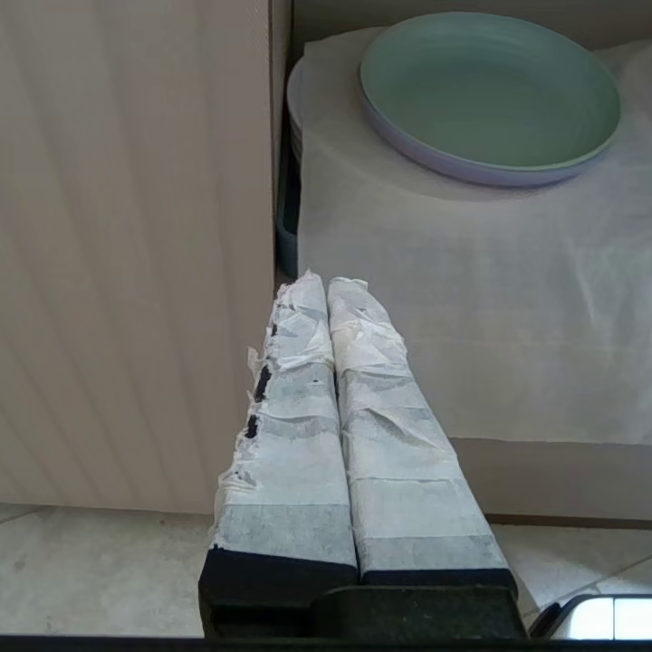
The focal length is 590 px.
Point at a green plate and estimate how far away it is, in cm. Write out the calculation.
Position in the image: (491, 90)
Endpoints: (359, 67), (614, 131)
Size in pixels = √((614 - 359)² + (131 - 67)²) = 263 px
Physical size ≈ 18.8 cm
Distance = focal length · physical size / size in pixels = 590 · 18.8 / 263 = 42.2 cm
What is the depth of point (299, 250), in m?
0.393
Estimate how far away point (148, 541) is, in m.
0.712
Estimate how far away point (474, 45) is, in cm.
48.7
